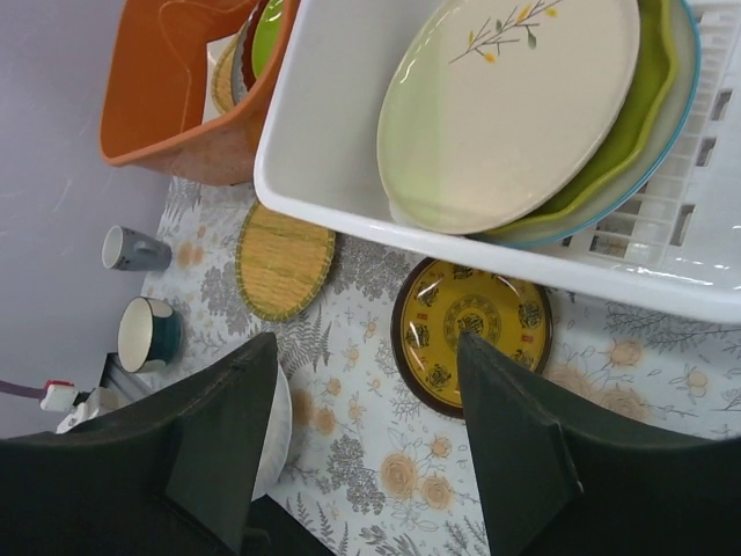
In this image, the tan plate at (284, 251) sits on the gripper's left.
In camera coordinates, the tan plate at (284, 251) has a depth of 22.3 inches.
